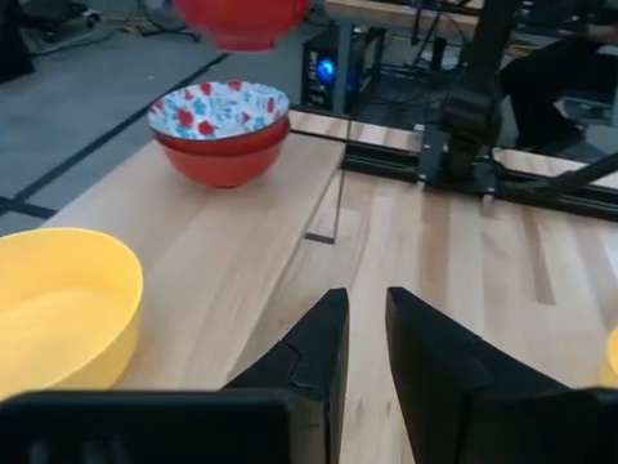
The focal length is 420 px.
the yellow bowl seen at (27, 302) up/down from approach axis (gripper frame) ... down: 7cm
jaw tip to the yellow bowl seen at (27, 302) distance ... 25cm
